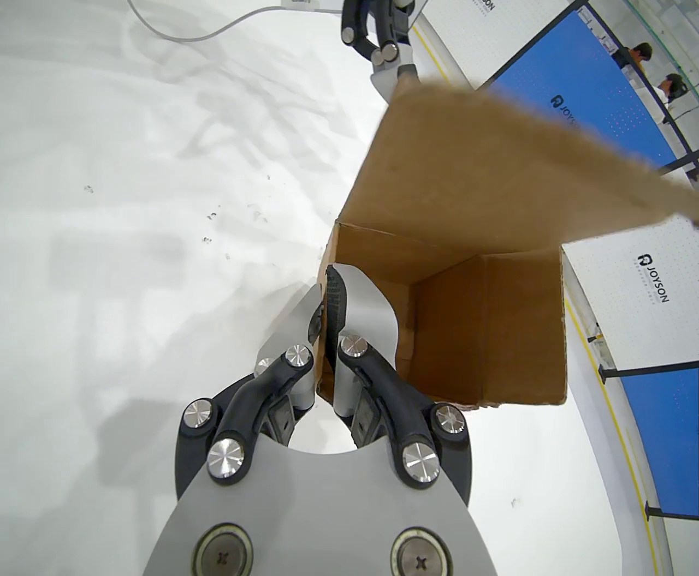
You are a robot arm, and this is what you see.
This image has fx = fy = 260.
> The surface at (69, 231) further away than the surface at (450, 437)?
Yes.
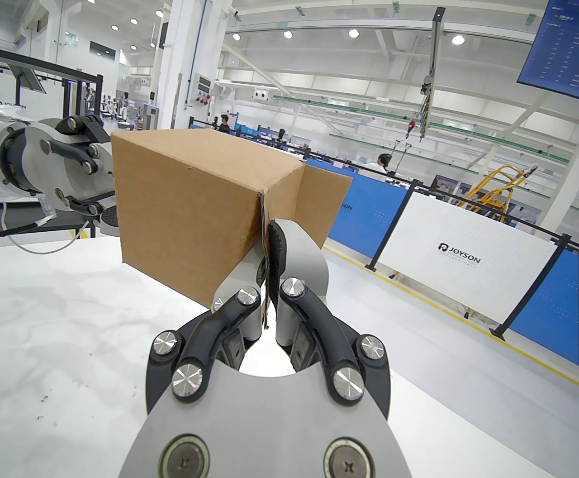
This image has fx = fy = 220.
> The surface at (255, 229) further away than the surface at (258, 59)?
No.
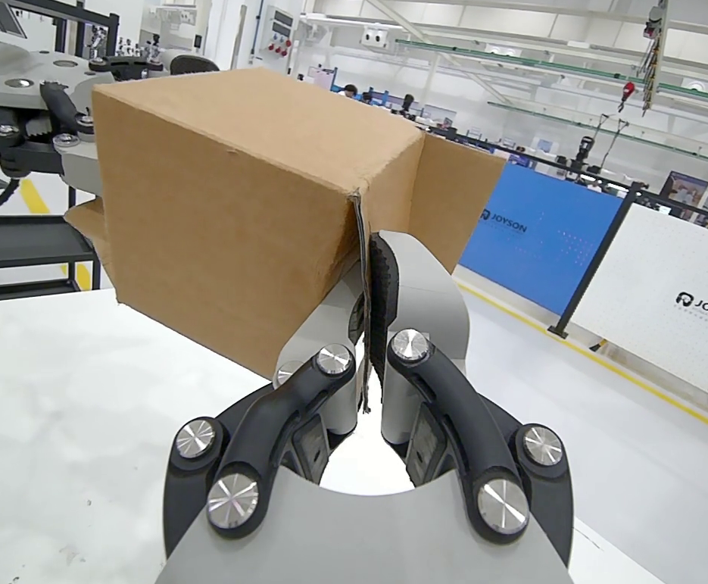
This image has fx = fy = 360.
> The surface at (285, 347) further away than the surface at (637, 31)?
No.
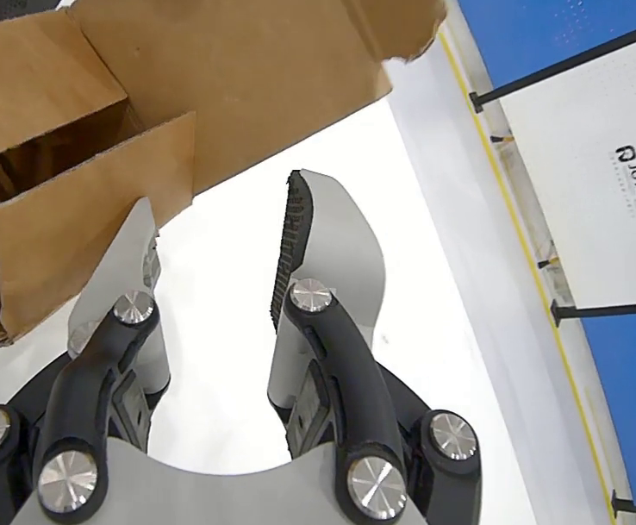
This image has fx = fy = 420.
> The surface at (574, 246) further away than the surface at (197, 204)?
Yes.
